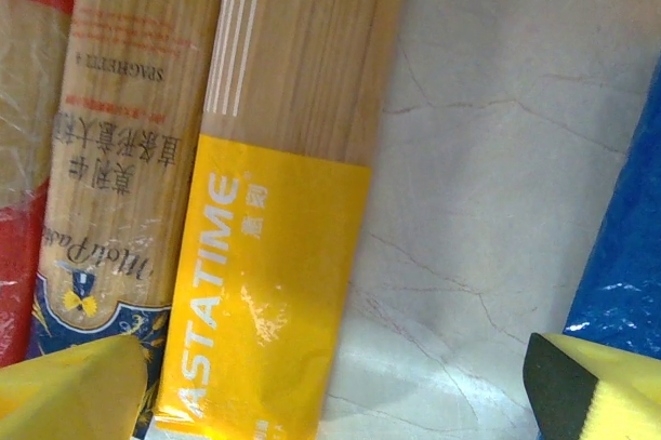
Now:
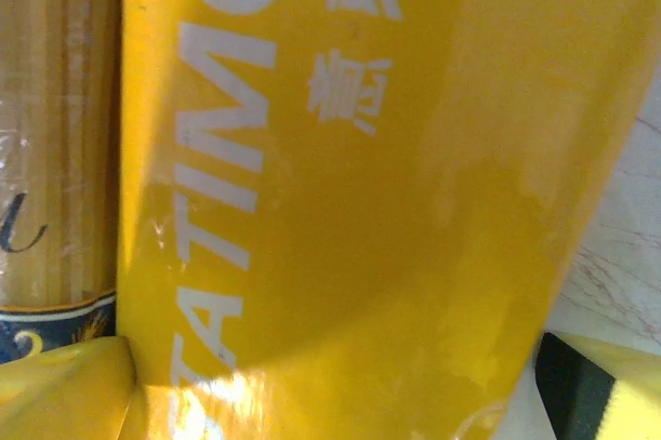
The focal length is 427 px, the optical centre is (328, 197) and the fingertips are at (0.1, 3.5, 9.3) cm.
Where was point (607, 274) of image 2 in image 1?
[376, 302]
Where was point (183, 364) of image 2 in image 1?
[192, 333]
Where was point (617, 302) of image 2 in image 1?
[382, 315]
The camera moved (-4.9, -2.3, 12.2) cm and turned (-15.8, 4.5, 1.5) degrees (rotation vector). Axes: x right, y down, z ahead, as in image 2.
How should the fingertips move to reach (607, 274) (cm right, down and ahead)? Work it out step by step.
In image 1: (376, 302)
Lens distortion: small
Corrected for the turn = (376, 302) rotated by (15.8, -4.5, -1.5) degrees = (342, 181)
Disparity in x = 342 - 607 = -265 px
Pixels from centre = 342 - 328 = 14 px
Depth = (focal length * move right - pixels from centre * move ahead) / disparity = (427 * (-4.9) - 14 * 12.2) / (-265) = (-2092.3 - 170.8) / (-265) = -2263.1 / (-265) = 8.5 cm
Right of the camera = (x - centre x) * depth / focal length = (607 - 328) * 8.5 / 427 = 5.6 cm
Down from the camera = (y - centre y) * depth / focal length = (274 - 197) * 8.5 / 427 = 1.5 cm
Offset = (right, down, depth) - fingertips = (5.6, 1.5, 8.5) - (0.1, 3.5, 9.3) = (5.5, -2.0, -0.8) cm
Would closing now pinch that exact spot? no
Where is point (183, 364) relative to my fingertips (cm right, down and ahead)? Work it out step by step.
In image 1: (192, 333)
Lens distortion: small
Corrected for the turn = (192, 333) rotated by (15.8, -4.5, -1.5) degrees = (164, 217)
Disparity in y = 217 - 364 = -147 px
Pixels from centre = 217 - 197 = 20 px
Depth = (focal length * move down - pixels from centre * move ahead) / disparity = (427 * (-2.3) - 20 * 12.2) / (-147) = (-982.1 - 244) / (-147) = -1226.1 / (-147) = 8.3 cm
Right of the camera = (x - centre x) * depth / focal length = (183 - 328) * 8.3 / 427 = -2.8 cm
Down from the camera = (y - centre y) * depth / focal length = (364 - 197) * 8.3 / 427 = 3.2 cm
Offset = (right, down, depth) - fingertips = (-2.8, 3.2, 8.3) - (0.1, 3.5, 9.3) = (-2.9, -0.3, -1.0) cm
Would closing now pinch that exact spot? maybe
